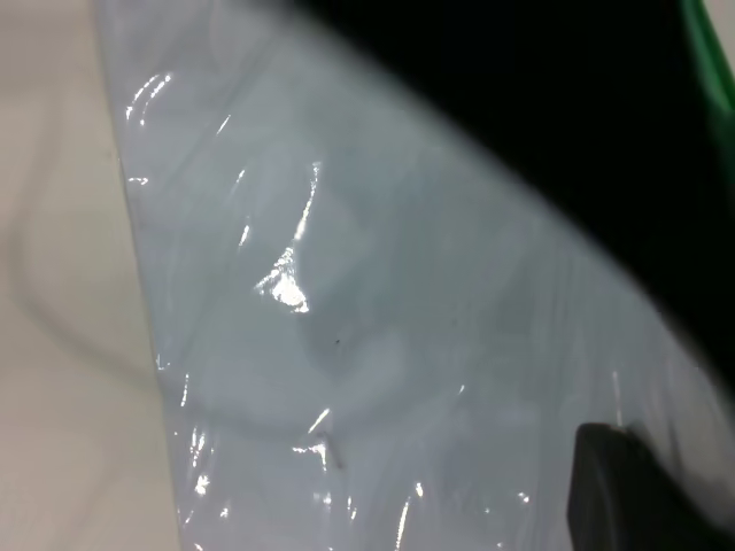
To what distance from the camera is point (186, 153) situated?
27.1 cm

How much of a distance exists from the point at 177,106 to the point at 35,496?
0.155 m

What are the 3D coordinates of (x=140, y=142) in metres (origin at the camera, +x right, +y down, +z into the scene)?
(-0.086, -0.054, 0.273)

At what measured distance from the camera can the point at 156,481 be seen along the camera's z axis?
248mm

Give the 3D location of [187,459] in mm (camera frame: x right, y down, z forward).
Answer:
(-59, 61, 241)

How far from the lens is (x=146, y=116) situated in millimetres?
277

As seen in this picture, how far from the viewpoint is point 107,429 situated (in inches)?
10.00

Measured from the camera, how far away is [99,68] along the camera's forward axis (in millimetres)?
297

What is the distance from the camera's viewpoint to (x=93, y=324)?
0.266 metres

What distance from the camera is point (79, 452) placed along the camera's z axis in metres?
0.253

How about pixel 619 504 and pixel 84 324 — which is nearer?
pixel 619 504

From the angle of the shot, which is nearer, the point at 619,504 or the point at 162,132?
the point at 619,504

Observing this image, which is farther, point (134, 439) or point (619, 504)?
point (134, 439)

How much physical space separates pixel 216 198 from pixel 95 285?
0.058 m

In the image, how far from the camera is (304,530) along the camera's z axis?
22.2 cm

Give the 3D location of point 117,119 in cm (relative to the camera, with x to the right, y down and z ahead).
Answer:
(-9.9, -6.6, 28.6)

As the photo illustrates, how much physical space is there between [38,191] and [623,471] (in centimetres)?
25.5

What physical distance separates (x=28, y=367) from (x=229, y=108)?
0.407 ft

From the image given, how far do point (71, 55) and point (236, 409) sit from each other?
17.3 cm

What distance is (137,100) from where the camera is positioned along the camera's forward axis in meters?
0.283

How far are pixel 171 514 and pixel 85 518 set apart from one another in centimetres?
3.1
